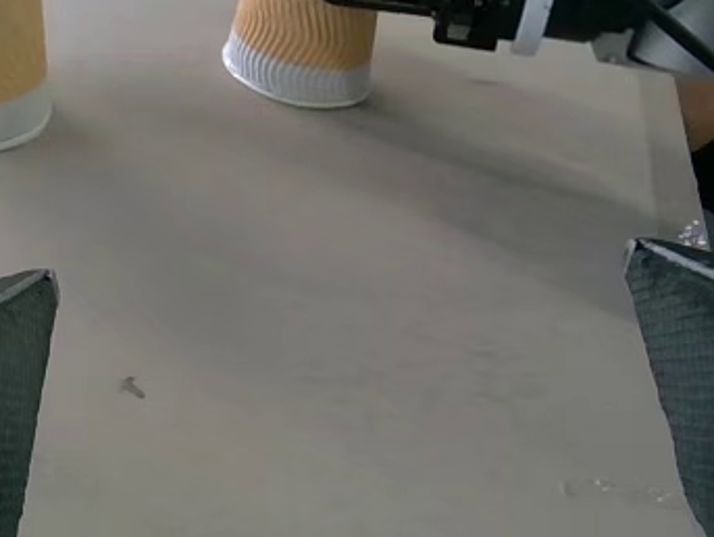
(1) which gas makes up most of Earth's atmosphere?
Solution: Nitrogen
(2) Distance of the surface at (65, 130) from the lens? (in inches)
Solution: 12.5 inches.
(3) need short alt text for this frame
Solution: Wrist view of a mostly bare grey tabletop
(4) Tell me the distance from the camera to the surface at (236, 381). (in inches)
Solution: 9.3 inches.
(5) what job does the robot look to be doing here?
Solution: It seems to be handling items on a tabletop, with another piece of black hardware also reaching in.
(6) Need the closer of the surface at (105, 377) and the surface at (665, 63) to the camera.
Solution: The surface at (105, 377).
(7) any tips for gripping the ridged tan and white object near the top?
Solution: Squeeze gently, keep it steady
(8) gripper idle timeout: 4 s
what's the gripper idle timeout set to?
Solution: 4 s
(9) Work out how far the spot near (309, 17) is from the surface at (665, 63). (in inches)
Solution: 5.8 inches.
